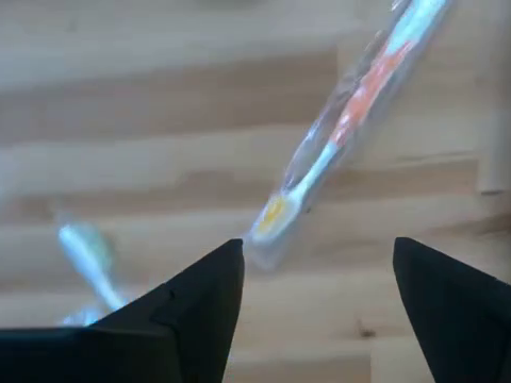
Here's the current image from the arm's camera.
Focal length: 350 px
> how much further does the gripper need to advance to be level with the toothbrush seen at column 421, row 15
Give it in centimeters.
8.2
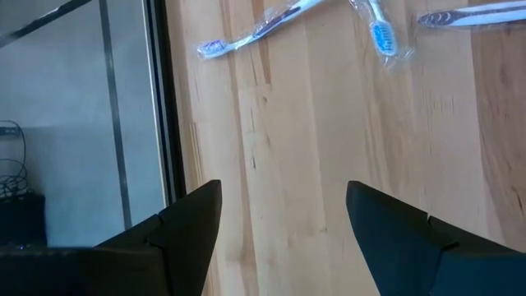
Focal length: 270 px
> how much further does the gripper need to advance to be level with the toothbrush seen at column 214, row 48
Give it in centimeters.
23.4
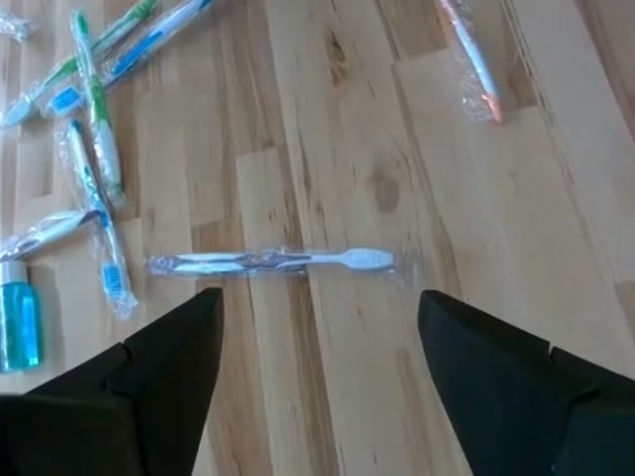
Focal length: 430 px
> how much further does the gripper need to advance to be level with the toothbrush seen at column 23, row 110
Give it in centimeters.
32.7
